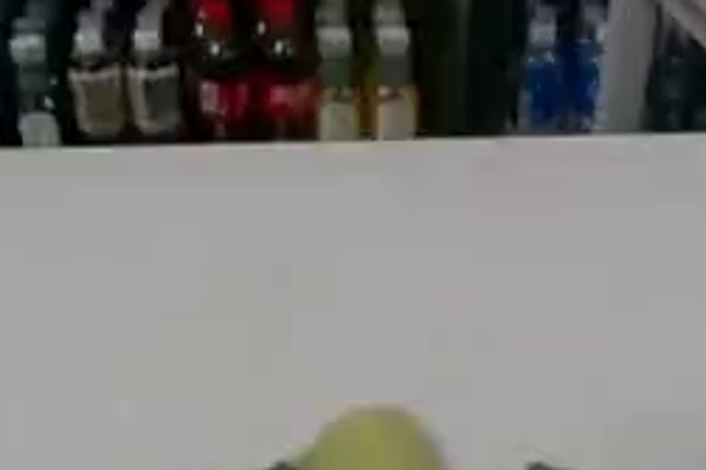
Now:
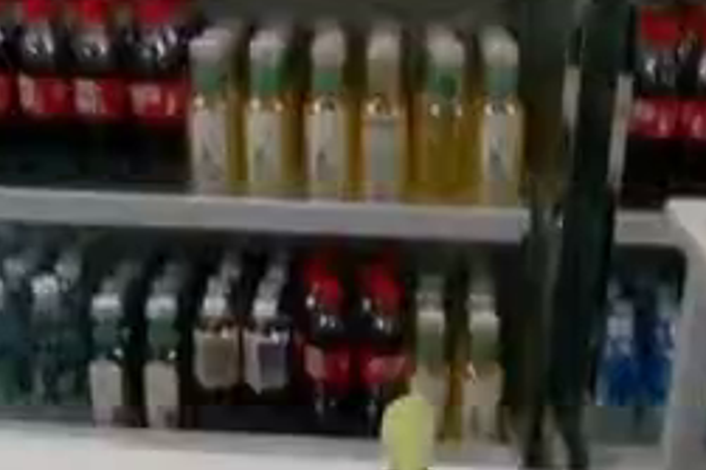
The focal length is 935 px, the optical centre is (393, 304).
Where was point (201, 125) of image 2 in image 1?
out of view
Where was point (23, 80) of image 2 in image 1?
out of view
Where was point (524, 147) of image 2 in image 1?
out of view
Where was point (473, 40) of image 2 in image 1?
out of view
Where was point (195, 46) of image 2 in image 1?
out of view
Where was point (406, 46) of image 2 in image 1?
out of view
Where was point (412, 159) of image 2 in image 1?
out of view
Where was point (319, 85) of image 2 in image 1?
out of view
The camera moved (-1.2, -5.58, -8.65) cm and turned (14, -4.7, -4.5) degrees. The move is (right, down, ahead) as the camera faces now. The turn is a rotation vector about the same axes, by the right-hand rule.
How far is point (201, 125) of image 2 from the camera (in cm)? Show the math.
Match in image 1: out of view, so can't triangulate
Depth: about 114.7 cm
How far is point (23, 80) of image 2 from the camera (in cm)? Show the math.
Match in image 1: out of view, so can't triangulate
Depth: about 113.5 cm
